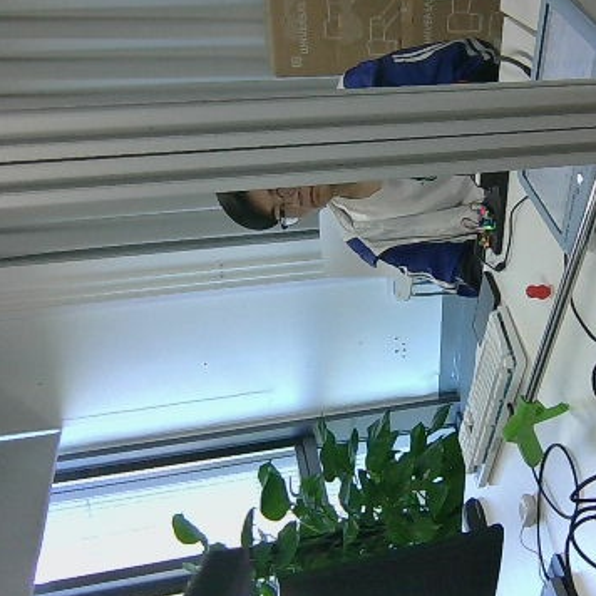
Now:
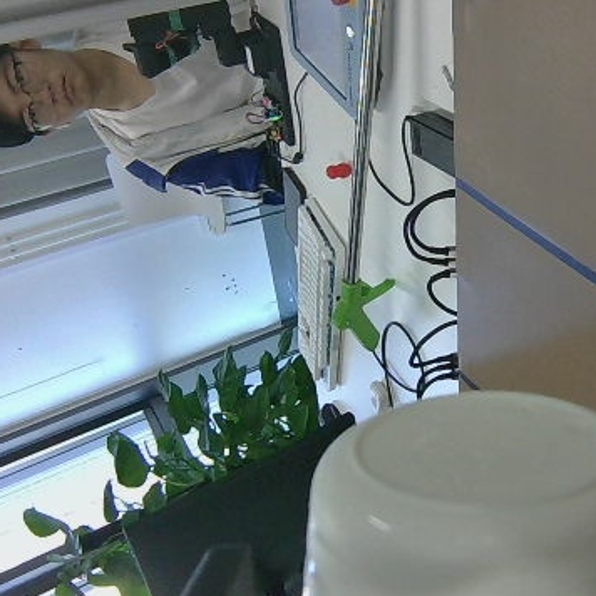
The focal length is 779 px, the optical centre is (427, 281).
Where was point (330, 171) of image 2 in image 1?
[530, 290]
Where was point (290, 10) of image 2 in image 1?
hidden
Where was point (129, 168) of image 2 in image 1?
[349, 242]
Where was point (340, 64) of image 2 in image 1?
[563, 201]
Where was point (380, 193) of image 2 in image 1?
[574, 324]
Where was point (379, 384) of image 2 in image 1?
[530, 497]
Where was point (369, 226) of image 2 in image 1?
[556, 353]
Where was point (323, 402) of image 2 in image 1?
[469, 496]
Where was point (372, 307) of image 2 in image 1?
[542, 427]
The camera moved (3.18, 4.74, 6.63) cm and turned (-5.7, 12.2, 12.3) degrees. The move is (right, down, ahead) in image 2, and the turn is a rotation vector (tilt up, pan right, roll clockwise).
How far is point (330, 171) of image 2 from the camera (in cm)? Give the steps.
Same point in image 1: (530, 290)
Lens distortion: small
With the camera's turn undone = (530, 290) rotated by (5.7, -12.2, -12.3) degrees = (356, 208)
Shift in y = 208 − 171 = 37 px
Pixels from centre = 208 − 281 = -73 px
Depth = (focal length × move down − pixels from centre × move ahead) / shift = (779 × 4.74 − (-73) × 6.63) / 37 = (3692.46 − (-483.99)) / 37 = 4176.45 / 37 = 112.9 cm
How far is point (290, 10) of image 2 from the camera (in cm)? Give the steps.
Same point in image 1: hidden, so can't triangulate
Estimated depth ≈ 102.6 cm
